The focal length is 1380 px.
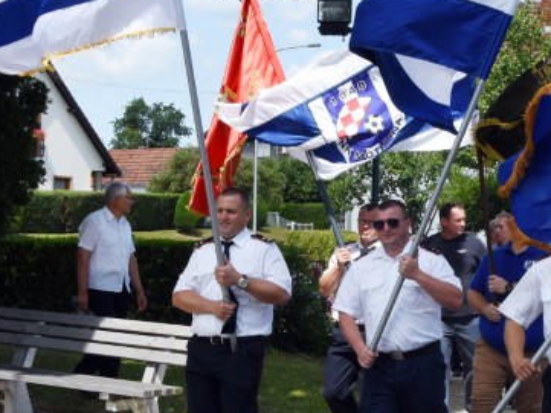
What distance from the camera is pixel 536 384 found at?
353 inches

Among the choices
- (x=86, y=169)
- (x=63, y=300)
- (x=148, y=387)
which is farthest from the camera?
(x=86, y=169)

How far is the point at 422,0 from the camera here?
7478 mm

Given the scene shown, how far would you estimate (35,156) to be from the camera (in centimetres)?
1412

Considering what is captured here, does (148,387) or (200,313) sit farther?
(148,387)

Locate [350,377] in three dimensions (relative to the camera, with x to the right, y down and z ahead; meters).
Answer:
(0.48, 1.11, 8.92)

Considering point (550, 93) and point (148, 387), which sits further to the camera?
point (148, 387)

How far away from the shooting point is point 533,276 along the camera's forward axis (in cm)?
687

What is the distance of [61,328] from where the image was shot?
37.0ft

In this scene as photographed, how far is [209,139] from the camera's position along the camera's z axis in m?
10.4

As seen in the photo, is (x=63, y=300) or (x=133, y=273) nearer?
(x=133, y=273)

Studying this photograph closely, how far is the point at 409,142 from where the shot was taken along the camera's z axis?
1046 centimetres

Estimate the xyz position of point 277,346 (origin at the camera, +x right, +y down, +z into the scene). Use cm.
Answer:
(2, 170, 1672)

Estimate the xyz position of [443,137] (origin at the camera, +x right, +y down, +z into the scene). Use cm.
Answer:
(128, -52, 1049)

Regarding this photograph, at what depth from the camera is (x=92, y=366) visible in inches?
475

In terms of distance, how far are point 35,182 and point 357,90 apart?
16.7ft

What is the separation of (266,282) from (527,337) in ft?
5.14

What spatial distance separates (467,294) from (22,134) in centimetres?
633

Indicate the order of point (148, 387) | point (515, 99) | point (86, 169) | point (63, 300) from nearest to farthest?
point (515, 99), point (148, 387), point (63, 300), point (86, 169)

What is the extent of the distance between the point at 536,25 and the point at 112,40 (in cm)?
2211

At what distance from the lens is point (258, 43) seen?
10.2m

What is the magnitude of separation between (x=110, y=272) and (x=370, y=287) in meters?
4.59

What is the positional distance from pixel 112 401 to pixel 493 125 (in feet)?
12.6
